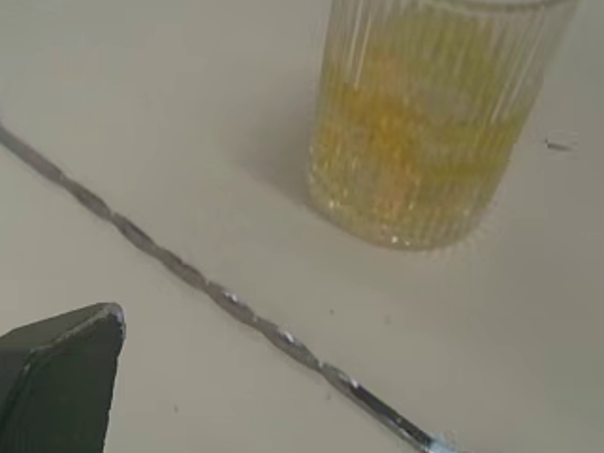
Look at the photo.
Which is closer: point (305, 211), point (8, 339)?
Point (8, 339).

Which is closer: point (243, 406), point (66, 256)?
Point (243, 406).

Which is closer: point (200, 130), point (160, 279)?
Point (160, 279).

